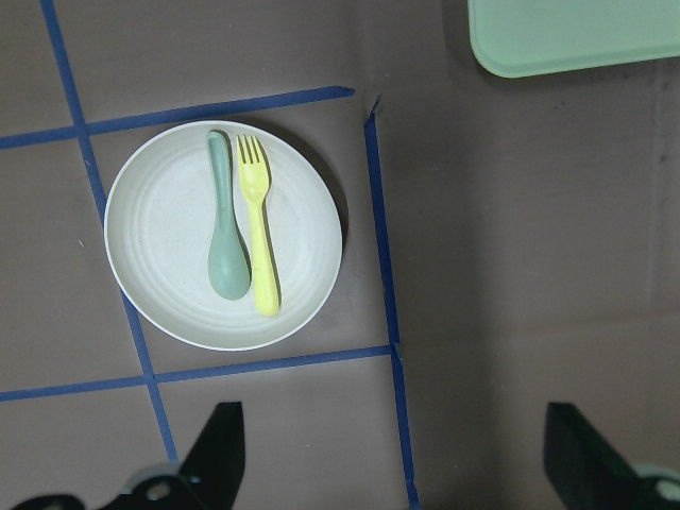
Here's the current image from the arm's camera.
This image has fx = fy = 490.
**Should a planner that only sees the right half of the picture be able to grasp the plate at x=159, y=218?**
no

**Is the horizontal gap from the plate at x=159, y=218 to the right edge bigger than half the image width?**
yes

